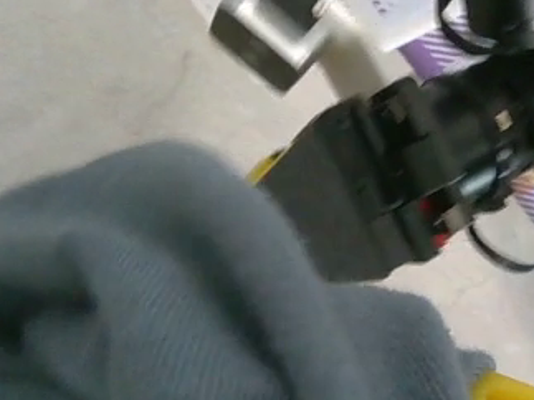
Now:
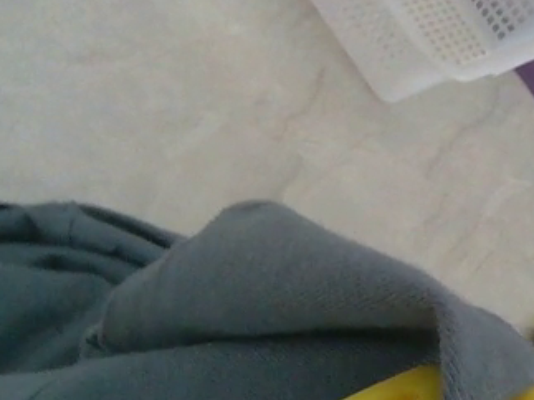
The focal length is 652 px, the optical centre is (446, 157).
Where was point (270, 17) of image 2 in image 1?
out of view
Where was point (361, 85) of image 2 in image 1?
[233, 67]
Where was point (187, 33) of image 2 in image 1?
[15, 11]
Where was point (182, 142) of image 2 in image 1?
[17, 143]
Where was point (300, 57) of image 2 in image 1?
[159, 37]
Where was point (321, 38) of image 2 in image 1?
[183, 16]
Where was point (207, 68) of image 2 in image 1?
[44, 52]
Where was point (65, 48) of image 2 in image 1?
out of view
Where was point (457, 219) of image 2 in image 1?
hidden
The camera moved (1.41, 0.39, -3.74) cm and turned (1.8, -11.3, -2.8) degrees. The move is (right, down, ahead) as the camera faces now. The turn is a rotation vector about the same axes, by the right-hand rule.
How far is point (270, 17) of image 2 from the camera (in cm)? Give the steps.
In image 1: out of view, so can't triangulate
Depth ≈ 54.6 cm
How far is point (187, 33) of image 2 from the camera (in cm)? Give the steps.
In image 1: (15, 11)
Lens distortion: too large to triangulate
Depth ≈ 48.7 cm
